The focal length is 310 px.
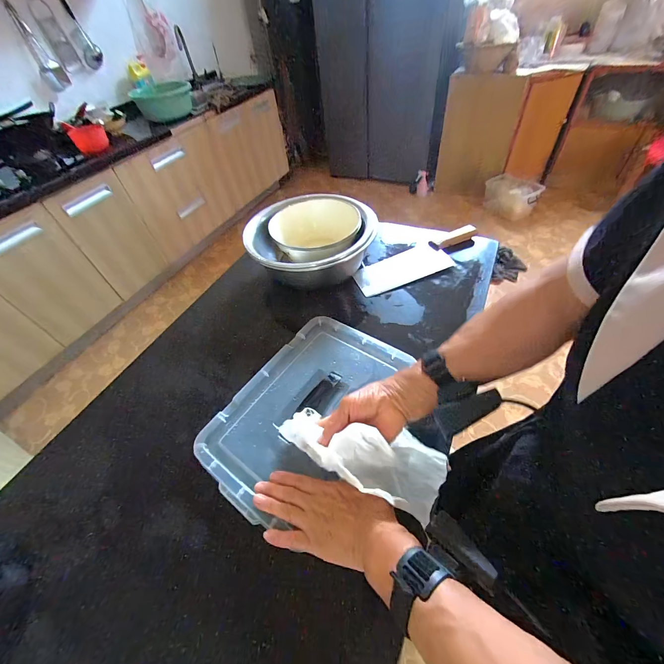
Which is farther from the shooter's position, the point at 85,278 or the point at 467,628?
the point at 85,278

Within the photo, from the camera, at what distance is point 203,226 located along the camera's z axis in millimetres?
2038

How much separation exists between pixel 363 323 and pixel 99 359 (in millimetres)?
1691

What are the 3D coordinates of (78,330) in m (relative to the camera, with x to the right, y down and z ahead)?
(-1.304, -0.006, 1.572)

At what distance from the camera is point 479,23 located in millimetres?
1615

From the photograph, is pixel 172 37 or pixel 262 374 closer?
pixel 262 374

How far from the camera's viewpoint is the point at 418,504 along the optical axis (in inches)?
14.70

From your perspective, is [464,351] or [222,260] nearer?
[464,351]

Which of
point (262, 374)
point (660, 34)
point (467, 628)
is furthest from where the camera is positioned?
point (660, 34)

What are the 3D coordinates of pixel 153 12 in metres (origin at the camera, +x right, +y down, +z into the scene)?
(-1.003, -1.796, 1.717)

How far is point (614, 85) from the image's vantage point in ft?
5.637

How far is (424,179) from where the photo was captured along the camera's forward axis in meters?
2.353

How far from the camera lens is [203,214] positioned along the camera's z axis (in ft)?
6.586

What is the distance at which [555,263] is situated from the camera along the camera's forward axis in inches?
67.31

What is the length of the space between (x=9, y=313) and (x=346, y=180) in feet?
7.439

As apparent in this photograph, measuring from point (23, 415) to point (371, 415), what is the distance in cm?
178.9

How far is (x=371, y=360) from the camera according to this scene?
52.4 cm

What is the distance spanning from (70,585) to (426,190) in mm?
2820

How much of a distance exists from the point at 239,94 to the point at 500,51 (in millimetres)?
1554

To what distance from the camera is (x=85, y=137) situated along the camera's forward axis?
1.440m

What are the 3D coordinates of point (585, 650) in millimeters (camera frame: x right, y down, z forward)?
(169, 212, 203)

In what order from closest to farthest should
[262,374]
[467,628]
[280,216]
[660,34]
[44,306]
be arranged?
[467,628] → [262,374] → [280,216] → [44,306] → [660,34]

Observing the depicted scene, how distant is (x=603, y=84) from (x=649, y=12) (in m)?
0.431
